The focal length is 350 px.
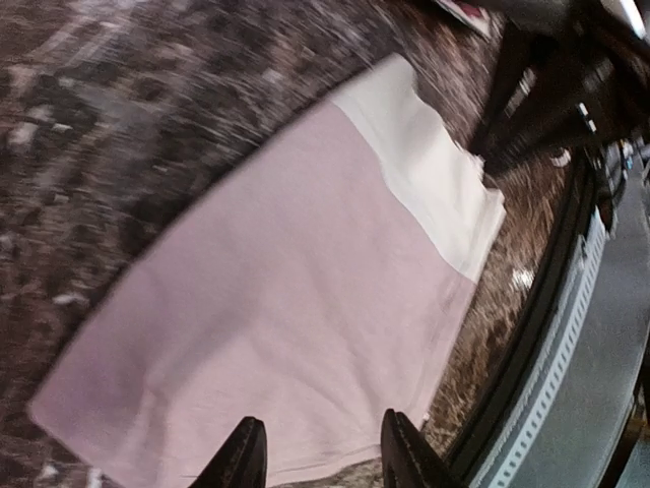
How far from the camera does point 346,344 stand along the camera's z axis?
7.29 inches

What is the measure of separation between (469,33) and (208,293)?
11.73 inches

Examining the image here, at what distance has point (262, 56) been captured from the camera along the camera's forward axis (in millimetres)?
172

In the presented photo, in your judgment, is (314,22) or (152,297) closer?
(152,297)

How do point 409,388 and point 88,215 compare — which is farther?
point 409,388

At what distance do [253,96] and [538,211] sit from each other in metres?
0.261

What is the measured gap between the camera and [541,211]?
0.904 ft

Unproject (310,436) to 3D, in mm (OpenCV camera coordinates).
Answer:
(-3, 106, 174)

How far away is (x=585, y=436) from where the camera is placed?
0.329 meters

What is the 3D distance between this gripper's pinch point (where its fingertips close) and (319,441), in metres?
0.101

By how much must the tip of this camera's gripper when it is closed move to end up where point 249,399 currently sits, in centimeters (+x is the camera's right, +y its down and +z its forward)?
(-3.6, 2.3, 6.9)

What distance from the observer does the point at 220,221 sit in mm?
160

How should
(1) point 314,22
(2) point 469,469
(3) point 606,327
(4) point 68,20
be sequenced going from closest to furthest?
(4) point 68,20 < (1) point 314,22 < (2) point 469,469 < (3) point 606,327

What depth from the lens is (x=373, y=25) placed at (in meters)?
0.205

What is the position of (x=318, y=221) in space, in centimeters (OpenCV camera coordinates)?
(0.1, -1.3, 18.1)

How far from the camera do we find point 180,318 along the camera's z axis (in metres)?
0.151

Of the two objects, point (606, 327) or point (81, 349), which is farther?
point (606, 327)

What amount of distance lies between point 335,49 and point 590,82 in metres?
0.146

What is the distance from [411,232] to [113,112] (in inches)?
7.03

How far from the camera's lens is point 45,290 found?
0.409 ft

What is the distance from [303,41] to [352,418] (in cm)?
22.3

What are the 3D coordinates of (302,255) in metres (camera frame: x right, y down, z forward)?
(-0.007, 0.005, 0.177)

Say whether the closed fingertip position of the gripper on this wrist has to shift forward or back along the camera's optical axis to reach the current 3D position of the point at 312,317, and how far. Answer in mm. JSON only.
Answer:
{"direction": "forward", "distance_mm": 85}

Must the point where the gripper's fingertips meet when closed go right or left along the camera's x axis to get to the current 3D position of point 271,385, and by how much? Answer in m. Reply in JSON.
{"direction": "left", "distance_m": 0.025}

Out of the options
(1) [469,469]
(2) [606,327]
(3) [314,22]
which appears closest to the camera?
(3) [314,22]

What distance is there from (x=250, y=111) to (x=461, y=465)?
0.291m

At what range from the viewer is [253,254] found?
166 millimetres
